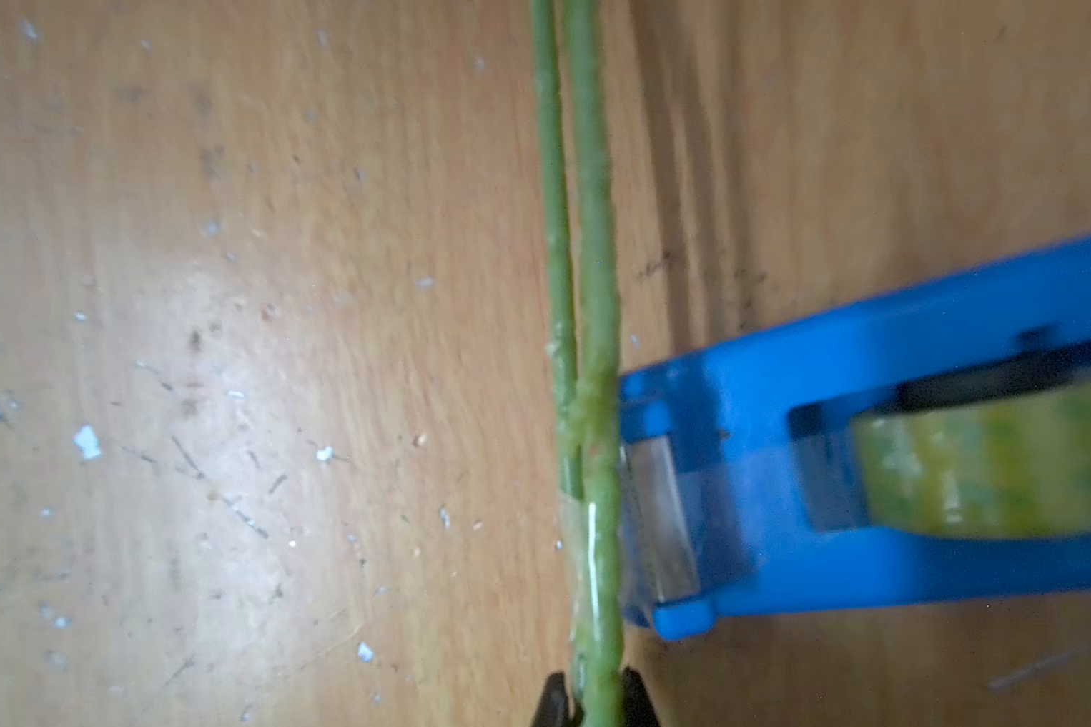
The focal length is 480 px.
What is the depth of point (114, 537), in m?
0.118
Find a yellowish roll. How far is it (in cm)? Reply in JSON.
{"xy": [1064, 460], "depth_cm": 6.9}
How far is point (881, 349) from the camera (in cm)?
8.3
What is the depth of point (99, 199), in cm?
11.9
